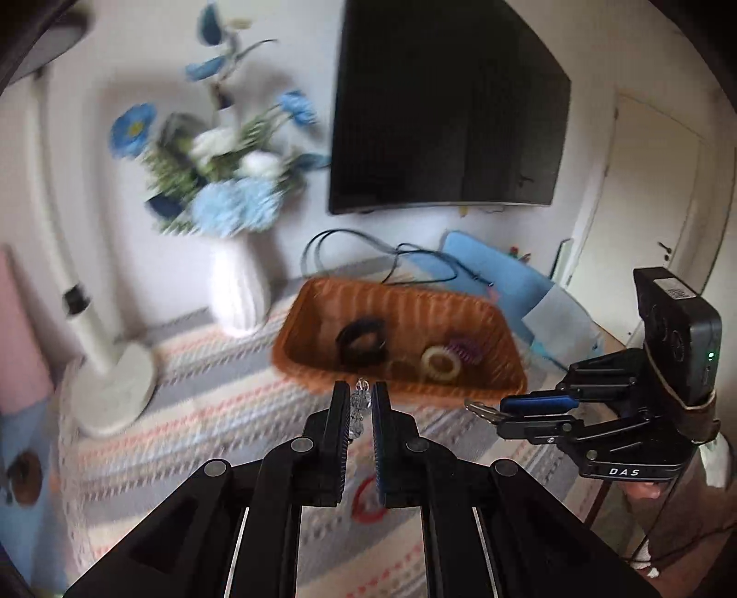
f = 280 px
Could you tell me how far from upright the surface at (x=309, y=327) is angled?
Around 23 degrees.
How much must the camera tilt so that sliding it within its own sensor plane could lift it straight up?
Around 35 degrees.
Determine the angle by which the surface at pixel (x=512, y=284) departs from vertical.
Around 5 degrees.
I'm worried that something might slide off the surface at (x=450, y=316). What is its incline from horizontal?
Around 67 degrees.
